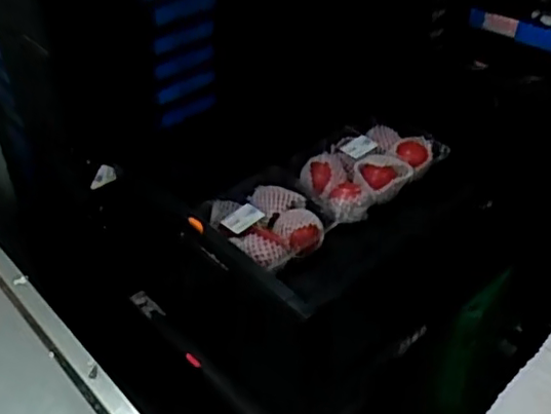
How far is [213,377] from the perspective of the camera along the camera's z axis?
871mm

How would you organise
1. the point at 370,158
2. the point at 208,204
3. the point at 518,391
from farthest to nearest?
the point at 370,158, the point at 208,204, the point at 518,391

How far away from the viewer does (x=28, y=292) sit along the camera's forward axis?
65.4 centimetres

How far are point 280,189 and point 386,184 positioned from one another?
0.182 m

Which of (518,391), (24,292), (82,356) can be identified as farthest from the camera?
(24,292)

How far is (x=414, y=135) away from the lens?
1.223 meters

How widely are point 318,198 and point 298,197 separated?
0.036m

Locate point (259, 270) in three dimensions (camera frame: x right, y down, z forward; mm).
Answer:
(-19, 72, 715)

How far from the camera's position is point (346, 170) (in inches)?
44.14

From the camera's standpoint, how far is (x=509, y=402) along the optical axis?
37.1 centimetres

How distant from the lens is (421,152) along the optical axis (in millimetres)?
1177

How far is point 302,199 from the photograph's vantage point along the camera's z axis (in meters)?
1.058

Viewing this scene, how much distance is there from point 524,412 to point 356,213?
2.365 feet

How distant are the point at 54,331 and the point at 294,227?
0.483m

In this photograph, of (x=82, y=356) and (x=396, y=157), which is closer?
(x=82, y=356)

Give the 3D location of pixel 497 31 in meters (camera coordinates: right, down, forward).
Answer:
(0.480, -0.380, 1.380)

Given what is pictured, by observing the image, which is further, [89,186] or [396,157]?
[396,157]

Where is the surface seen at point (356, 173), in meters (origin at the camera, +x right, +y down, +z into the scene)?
(0.141, -0.059, 1.107)

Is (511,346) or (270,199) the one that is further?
(511,346)

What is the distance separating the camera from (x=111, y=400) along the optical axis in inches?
21.77

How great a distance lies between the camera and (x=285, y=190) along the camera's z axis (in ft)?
3.525

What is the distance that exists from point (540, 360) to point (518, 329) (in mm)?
1194

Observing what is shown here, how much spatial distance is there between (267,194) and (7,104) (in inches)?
17.79
